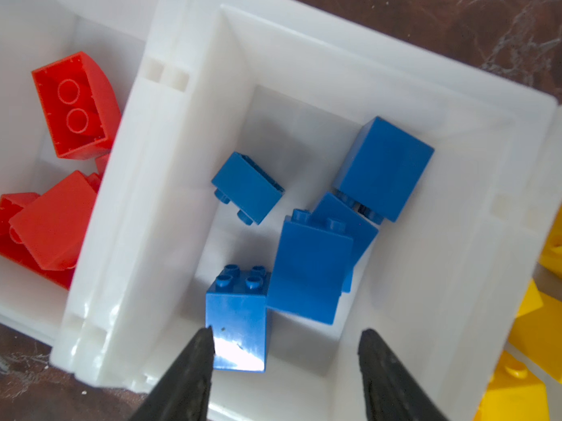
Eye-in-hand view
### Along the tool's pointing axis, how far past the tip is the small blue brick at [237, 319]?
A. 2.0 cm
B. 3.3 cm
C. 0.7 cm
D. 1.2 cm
B.

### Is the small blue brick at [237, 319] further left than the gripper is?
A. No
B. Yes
B.

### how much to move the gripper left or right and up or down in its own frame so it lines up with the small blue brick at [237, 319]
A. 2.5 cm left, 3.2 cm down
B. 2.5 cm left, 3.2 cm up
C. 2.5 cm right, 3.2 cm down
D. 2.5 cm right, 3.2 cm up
A.

